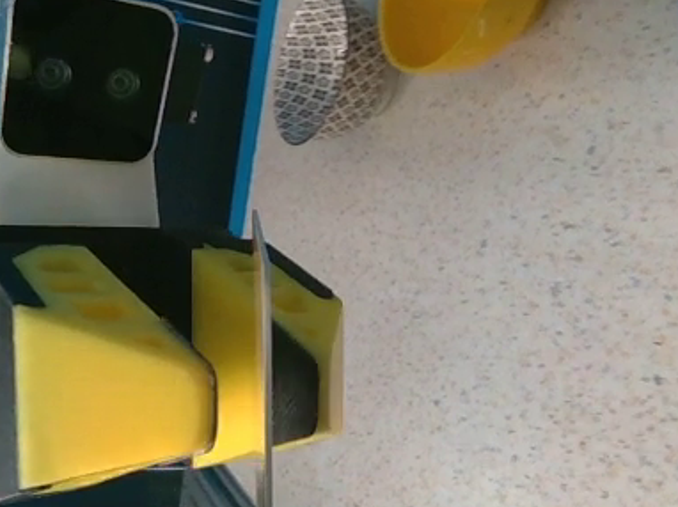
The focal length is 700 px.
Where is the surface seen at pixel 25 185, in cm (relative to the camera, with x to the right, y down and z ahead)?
(-8.3, -1.8, 17.8)

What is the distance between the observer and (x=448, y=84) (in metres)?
0.476

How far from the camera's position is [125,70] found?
177mm

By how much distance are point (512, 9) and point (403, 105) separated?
5.92 inches

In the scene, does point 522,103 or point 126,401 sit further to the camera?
point 522,103

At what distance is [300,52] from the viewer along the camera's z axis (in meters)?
0.560

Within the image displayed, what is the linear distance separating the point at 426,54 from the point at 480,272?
0.132 m

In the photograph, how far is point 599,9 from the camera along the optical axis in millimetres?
372

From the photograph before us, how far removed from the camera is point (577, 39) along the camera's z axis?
0.382 m

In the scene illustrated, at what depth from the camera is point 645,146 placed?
338 millimetres

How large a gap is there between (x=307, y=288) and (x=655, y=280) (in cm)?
21.7

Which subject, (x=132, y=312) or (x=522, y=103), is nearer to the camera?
(x=132, y=312)

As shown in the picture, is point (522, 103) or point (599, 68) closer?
point (599, 68)

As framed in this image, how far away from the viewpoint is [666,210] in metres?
0.324

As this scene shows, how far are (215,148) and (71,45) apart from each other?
67.0cm

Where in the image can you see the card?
(267,401)

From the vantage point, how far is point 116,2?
16.9 centimetres

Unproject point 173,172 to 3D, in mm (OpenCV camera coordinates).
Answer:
(-196, -95, 811)
